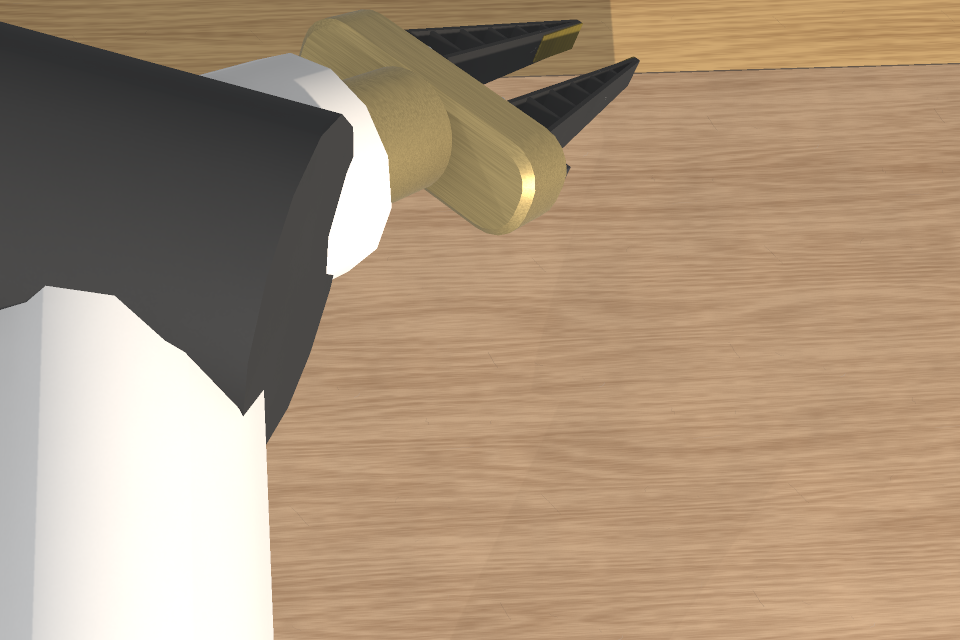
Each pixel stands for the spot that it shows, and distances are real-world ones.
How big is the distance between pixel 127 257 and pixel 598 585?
0.564 m

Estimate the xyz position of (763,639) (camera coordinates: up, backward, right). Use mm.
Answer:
(-209, -768, 185)

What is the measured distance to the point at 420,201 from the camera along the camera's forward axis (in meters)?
0.827

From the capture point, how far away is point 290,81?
32.7 cm

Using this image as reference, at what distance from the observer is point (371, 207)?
33.9 cm

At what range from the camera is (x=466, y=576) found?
0.770 m

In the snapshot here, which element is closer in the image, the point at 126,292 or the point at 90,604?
the point at 90,604

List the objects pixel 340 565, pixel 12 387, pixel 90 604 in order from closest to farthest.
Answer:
pixel 90 604 → pixel 12 387 → pixel 340 565

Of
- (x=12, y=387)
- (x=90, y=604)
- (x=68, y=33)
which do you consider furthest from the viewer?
(x=68, y=33)

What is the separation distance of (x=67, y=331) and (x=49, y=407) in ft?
0.058

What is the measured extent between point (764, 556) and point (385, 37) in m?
0.503

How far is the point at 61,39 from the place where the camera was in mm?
298

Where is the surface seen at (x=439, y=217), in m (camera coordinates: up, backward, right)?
(0.072, -0.825, -0.028)

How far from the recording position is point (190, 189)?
26.5 centimetres

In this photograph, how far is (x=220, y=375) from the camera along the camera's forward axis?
27.0cm

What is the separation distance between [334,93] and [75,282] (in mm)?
102

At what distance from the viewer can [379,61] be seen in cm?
39.8

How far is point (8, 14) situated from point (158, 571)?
1832 millimetres

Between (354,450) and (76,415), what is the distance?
0.535 metres

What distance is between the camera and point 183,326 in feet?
0.871

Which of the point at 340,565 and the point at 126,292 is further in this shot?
the point at 340,565

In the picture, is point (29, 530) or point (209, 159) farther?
point (209, 159)

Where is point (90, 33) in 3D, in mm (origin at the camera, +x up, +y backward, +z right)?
(453, -1860, -616)
